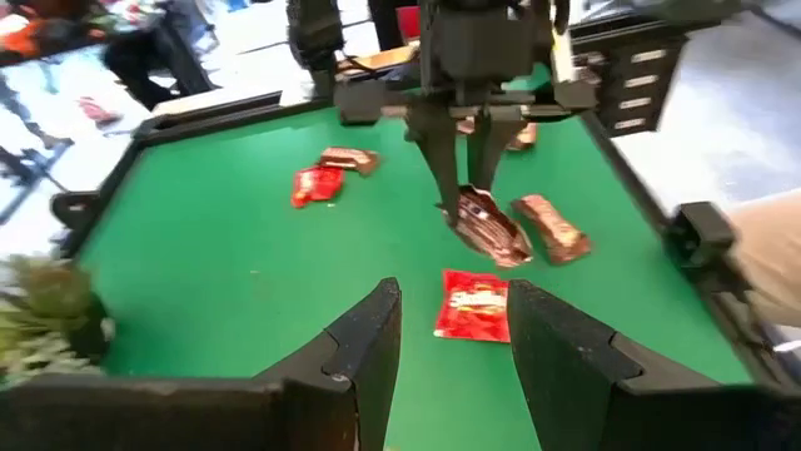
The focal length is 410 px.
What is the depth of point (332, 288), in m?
0.433
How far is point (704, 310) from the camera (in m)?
0.341
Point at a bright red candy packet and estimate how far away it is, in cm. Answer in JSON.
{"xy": [471, 320], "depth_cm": 37.0}
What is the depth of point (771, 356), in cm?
30.6
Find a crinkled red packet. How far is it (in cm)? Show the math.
Position in the image: (318, 181)
Edge pixels: (293, 191), (343, 176)
Size in the image = √((343 − 293)² + (191 − 176)²) = 52 px
True size ≈ 7.1 cm
Depth = focal length × true size / size in the image = 410 × 7.1 / 52 = 56.0 cm
